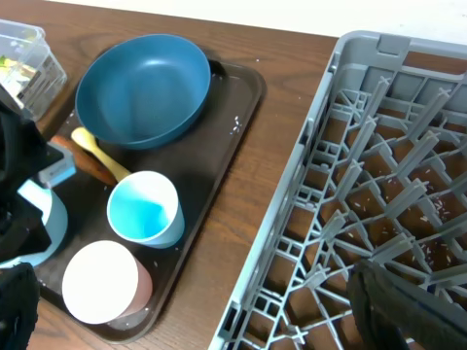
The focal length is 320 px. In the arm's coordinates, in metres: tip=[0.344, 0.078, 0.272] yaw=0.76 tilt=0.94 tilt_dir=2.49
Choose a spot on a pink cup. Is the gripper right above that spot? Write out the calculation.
Pink cup: at (106, 280)
Spot straight below the gripper: (238, 323)
Offset right in the image: about -0.123 m
Offset up in the image: about 0.039 m
Image right, in the arm's axes = (cos(yaw), sin(yaw)) = (cos(0.76), sin(0.76)) = (0.725, 0.689)
Image up, in the arm's axes = (-sin(yaw), cos(yaw)) = (-0.689, 0.725)
Move = offset right * image right + offset up * image up = -0.123 * (0.725, 0.689) + 0.039 * (-0.689, 0.725) = (-0.116, -0.056) m
New position = tip + move = (0.344, 0.078) + (-0.116, -0.056) = (0.228, 0.022) m
Distance to move = sqrt((-0.116)^2 + (-0.056)^2) = 0.129 m
Lined up (within 0.02 m)? 0.129 >= 0.02, so no
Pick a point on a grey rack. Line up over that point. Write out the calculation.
Grey rack: at (387, 192)
Spot straight below the gripper: (238, 323)
Offset right in the image: about 0.173 m
Offset up in the image: about 0.135 m
Image right, in the arm's axes = (cos(yaw), sin(yaw)) = (cos(0.76), sin(0.76)) = (0.725, 0.689)
Image up, in the arm's axes = (-sin(yaw), cos(yaw)) = (-0.689, 0.725)
Move = offset right * image right + offset up * image up = 0.173 * (0.725, 0.689) + 0.135 * (-0.689, 0.725) = (0.032, 0.217) m
New position = tip + move = (0.344, 0.078) + (0.032, 0.217) = (0.376, 0.295) m
Distance to move = sqrt(0.032^2 + 0.217^2) = 0.219 m
Lined up already (within 0.02 m)? 0.219 >= 0.02, so no
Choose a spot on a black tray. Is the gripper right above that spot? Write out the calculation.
Black tray: at (193, 159)
Spot straight below the gripper: (238, 323)
Offset right in the image: about -0.052 m
Offset up in the image: about 0.209 m
Image right, in the arm's axes = (cos(yaw), sin(yaw)) = (cos(0.76), sin(0.76)) = (0.725, 0.689)
Image up, in the arm's axes = (-sin(yaw), cos(yaw)) = (-0.689, 0.725)
Move = offset right * image right + offset up * image up = -0.052 * (0.725, 0.689) + 0.209 * (-0.689, 0.725) = (-0.182, 0.116) m
New position = tip + move = (0.344, 0.078) + (-0.182, 0.116) = (0.162, 0.194) m
Distance to move = sqrt((-0.182)^2 + 0.116^2) = 0.216 m
Lined up (within 0.02 m)? 0.216 >= 0.02, so no
